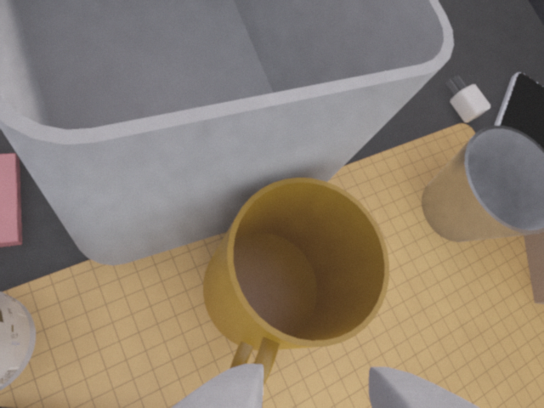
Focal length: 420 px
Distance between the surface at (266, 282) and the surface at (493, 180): 23 centimetres
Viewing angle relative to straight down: 25 deg
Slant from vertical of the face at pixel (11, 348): 0 deg
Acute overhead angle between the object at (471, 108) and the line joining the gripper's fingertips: 57 deg
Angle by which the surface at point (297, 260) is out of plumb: 90 deg
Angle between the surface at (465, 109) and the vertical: 1 deg
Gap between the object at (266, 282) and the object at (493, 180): 11 centimetres
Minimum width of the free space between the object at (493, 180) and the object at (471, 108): 7 centimetres
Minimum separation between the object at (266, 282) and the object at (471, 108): 23 centimetres
